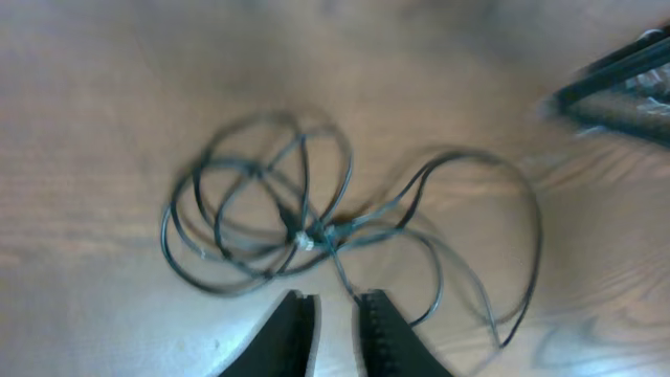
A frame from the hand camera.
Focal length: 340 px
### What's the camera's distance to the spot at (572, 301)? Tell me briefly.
Along the camera's viewing axis, the spot at (572, 301) is 0.459m out.

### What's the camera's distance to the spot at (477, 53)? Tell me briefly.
Along the camera's viewing axis, the spot at (477, 53) is 0.457m out.

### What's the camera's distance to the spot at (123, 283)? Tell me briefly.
Along the camera's viewing axis, the spot at (123, 283) is 0.295m out.

